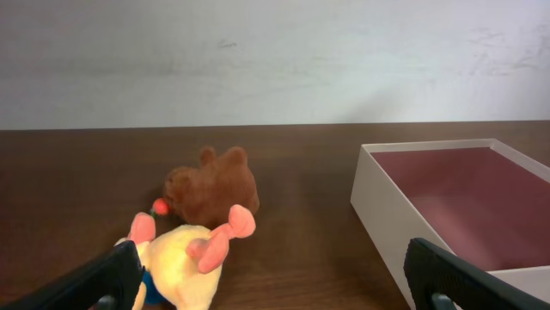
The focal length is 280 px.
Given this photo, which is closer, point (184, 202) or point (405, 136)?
point (184, 202)

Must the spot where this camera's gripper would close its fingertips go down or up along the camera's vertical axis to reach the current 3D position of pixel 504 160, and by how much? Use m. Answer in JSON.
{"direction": "up", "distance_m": 0.027}

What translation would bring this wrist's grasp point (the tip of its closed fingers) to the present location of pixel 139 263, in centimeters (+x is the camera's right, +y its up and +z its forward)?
(-4.6, -0.4, 0.1)

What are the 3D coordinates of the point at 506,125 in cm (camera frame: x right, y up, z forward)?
(55.1, 7.2, 65.9)

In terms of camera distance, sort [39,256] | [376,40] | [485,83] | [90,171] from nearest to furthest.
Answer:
[39,256] → [90,171] → [376,40] → [485,83]

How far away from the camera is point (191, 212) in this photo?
325 millimetres

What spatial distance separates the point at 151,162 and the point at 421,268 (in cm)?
47.3

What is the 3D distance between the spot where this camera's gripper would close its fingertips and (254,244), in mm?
242

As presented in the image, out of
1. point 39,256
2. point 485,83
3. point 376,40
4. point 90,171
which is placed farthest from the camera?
point 485,83

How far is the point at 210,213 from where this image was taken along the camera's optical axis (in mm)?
323

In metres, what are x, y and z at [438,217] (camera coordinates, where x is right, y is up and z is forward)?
(0.217, -0.082, 0.369)

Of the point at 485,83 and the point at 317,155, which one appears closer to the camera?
the point at 317,155

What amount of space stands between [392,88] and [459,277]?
61.6cm

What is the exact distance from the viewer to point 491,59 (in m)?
0.609

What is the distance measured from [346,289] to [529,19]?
2.252 ft

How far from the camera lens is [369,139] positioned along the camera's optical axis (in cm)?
57.3

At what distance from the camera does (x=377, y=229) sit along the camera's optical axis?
322 mm

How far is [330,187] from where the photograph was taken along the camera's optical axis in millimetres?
429

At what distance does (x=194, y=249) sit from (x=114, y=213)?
0.654ft

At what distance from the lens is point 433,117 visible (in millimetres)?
664

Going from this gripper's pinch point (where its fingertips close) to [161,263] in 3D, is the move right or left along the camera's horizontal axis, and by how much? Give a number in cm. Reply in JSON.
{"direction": "left", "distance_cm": 9.7}

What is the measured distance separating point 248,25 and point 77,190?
1.317 ft

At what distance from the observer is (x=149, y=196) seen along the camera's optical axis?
398 millimetres

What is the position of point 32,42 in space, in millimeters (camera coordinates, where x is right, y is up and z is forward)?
(-445, 206, 504)

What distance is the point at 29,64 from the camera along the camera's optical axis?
52.1 centimetres

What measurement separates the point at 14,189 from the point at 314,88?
1.777 ft
